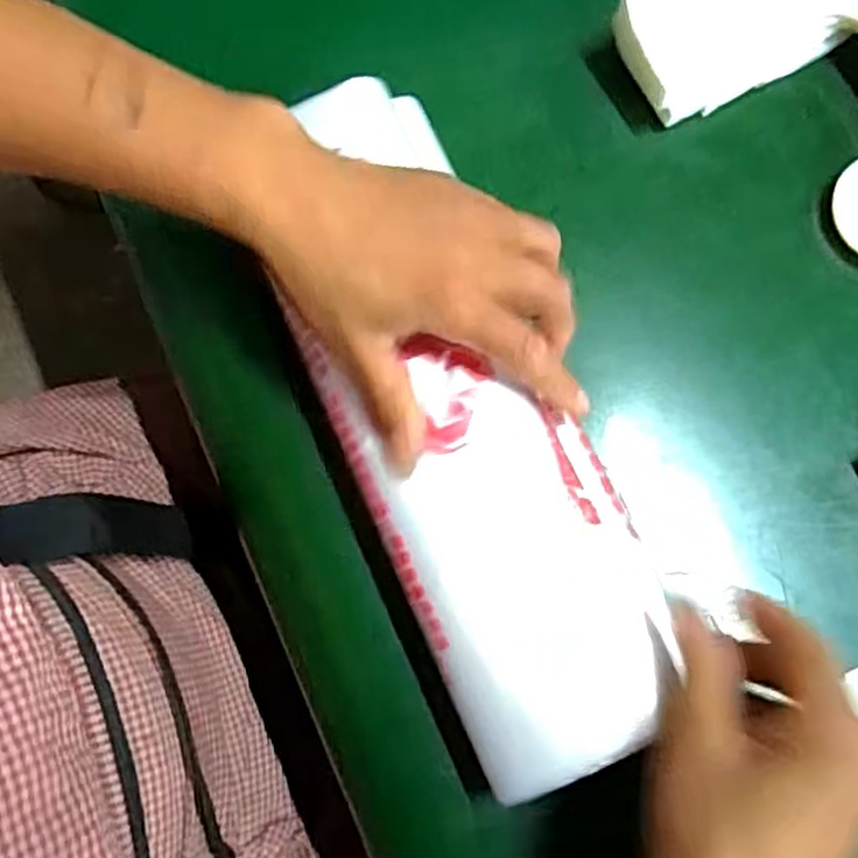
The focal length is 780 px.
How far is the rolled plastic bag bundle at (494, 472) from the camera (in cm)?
32.9
